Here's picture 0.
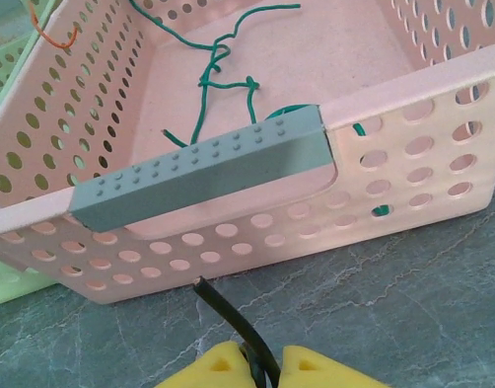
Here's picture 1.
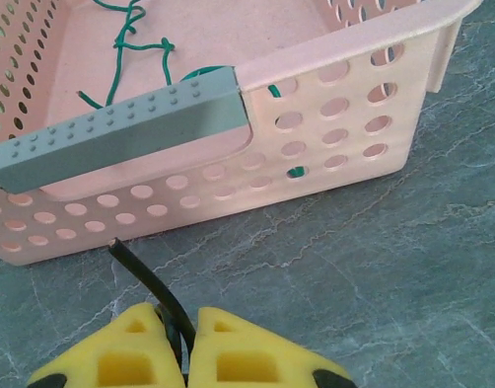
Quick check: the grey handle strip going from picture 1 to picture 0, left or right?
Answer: right
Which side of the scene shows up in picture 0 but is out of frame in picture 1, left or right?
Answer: left
